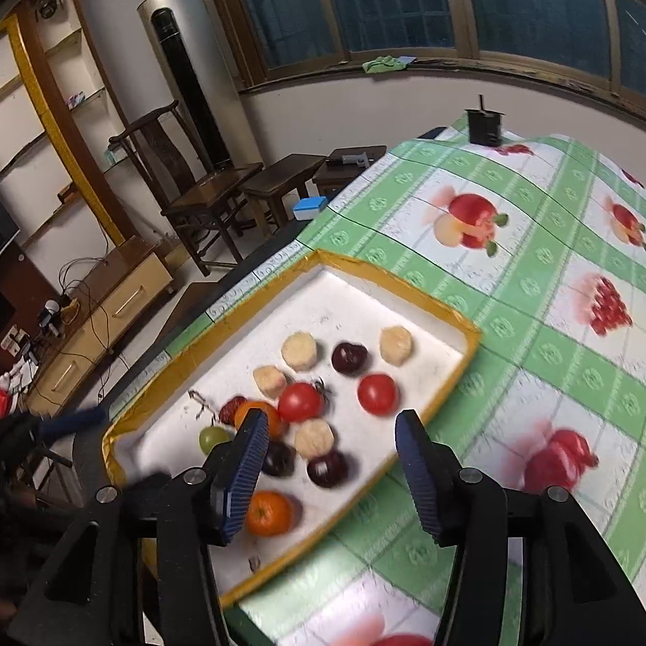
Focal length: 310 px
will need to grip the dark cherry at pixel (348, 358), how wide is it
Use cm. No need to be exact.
Roughly 3 centimetres.

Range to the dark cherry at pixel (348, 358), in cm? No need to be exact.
Close to 24 centimetres.

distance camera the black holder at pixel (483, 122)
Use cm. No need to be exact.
Approximately 36 centimetres.

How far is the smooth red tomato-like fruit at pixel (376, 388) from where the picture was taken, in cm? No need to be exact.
The camera is 22 centimetres from the smooth red tomato-like fruit at pixel (376, 388).

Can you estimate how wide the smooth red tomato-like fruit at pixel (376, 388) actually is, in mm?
That'd be about 30 millimetres.

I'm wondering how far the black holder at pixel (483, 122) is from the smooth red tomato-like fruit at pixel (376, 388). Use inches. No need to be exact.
The distance is about 18 inches.

